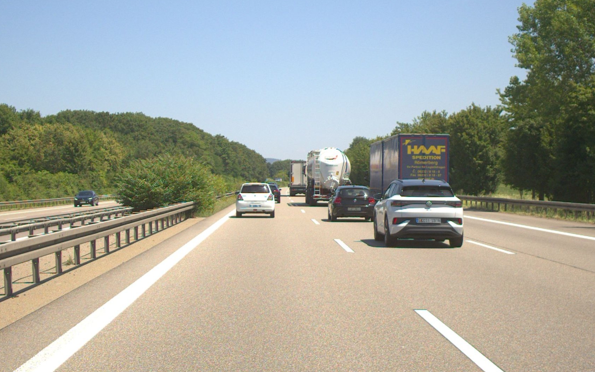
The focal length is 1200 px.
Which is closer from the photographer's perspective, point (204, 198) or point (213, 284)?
point (213, 284)

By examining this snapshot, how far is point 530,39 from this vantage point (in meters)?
68.8

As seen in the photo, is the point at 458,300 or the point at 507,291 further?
the point at 507,291

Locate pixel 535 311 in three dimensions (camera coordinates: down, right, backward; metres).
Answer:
(1.49, 2.86, -14.48)

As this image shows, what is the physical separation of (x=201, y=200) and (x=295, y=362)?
1596 inches

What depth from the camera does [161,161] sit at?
51.2 m

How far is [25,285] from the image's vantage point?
57.4ft

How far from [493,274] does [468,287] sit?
2438 millimetres

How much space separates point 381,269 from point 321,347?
9934 millimetres

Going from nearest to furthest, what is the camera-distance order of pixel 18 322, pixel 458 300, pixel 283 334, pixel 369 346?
pixel 369 346 → pixel 283 334 → pixel 18 322 → pixel 458 300

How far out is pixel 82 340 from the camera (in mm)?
11485

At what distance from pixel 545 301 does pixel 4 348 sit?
759 cm

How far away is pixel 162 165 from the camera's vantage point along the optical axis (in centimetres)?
5126

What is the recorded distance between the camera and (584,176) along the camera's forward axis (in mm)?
67239

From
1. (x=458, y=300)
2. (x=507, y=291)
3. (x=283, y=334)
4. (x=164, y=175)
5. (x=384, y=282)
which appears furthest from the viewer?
(x=164, y=175)

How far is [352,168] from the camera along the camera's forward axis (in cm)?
7677

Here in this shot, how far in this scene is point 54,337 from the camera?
11672 millimetres

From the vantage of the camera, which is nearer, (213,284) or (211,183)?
(213,284)

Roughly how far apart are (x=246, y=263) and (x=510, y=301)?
7698 mm

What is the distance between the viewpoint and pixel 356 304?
1494 centimetres

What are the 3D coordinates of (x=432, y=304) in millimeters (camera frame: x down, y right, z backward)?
(1473, 1686, -15115)

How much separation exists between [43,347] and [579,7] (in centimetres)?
5878

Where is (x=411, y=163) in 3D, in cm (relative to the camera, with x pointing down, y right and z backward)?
(-108, 559, -5901)
